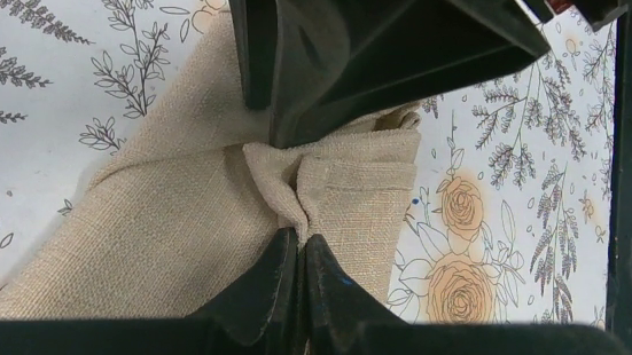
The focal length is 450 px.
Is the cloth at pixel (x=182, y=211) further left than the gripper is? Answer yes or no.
Yes.
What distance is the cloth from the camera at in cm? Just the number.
13.6
